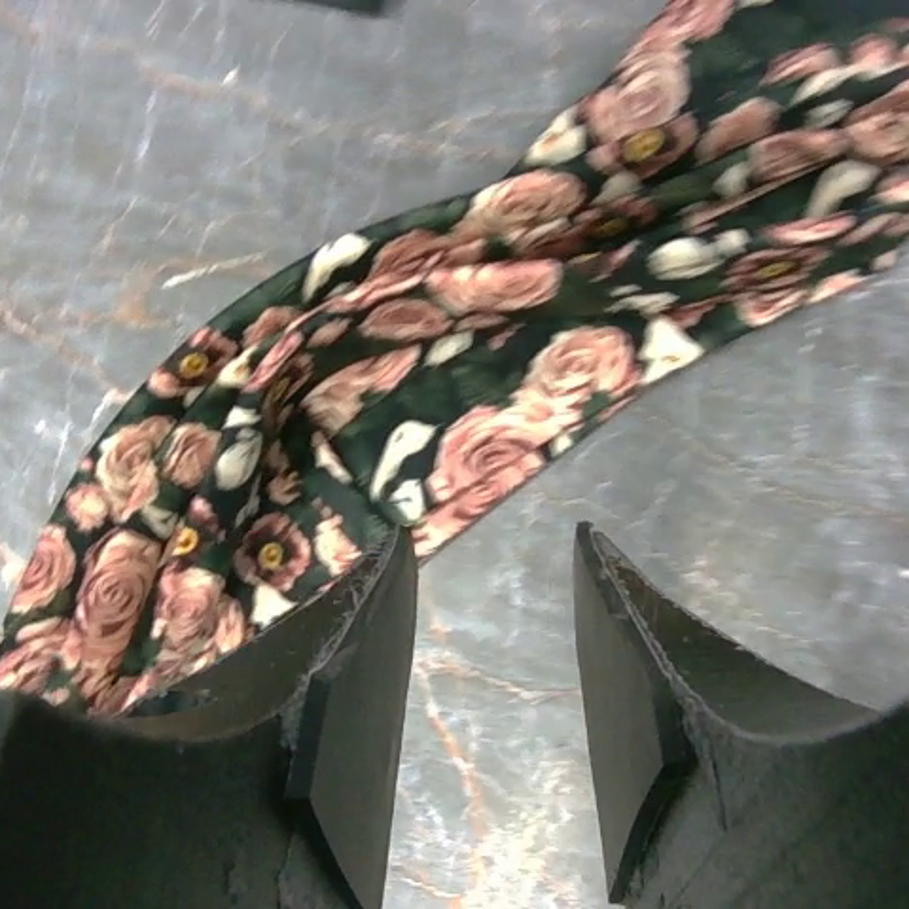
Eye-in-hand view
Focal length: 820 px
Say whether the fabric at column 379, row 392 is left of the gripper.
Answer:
Yep.
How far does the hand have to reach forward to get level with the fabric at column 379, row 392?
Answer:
About 7.8 cm.
